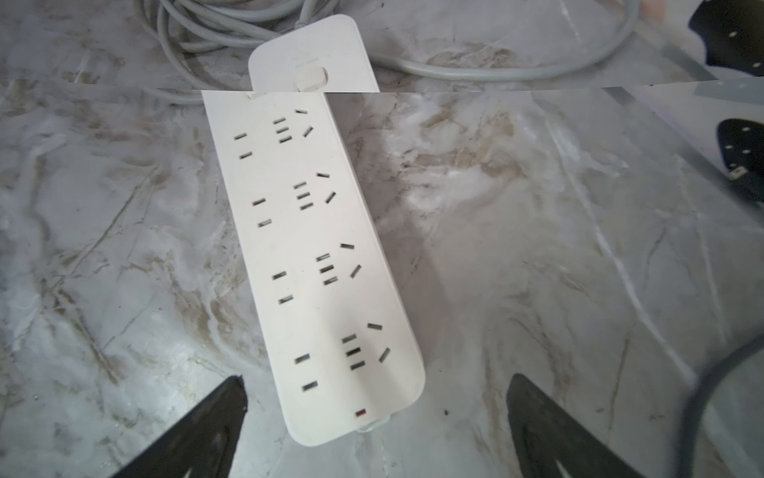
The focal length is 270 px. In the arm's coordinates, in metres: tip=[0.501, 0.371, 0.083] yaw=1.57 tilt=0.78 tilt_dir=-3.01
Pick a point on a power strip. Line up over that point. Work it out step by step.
Power strip: at (340, 342)
Where the gripper would land: (384, 378)
Error right in the picture ~ -0.021 m
Error up in the picture ~ 0.014 m
Picture right, in the arm's axes = (cos(yaw), sin(yaw)) = (cos(1.57), sin(1.57)) = (0.001, 1.000)
Picture up, in the arm's axes = (-sin(yaw), cos(yaw)) = (-1.000, 0.001)
Move = error right * picture right + error up * picture up = -0.021 * (0.001, 1.000) + 0.014 * (-1.000, 0.001) = (-0.014, -0.021) m
Goal = tip + move = (0.501, 0.371) + (-0.014, -0.021) = (0.487, 0.350) m
Length of the move = sqrt((-0.014)**2 + (-0.021)**2) = 0.025 m
Already lined up (within 0.02 m)? 0.025 >= 0.02, so no
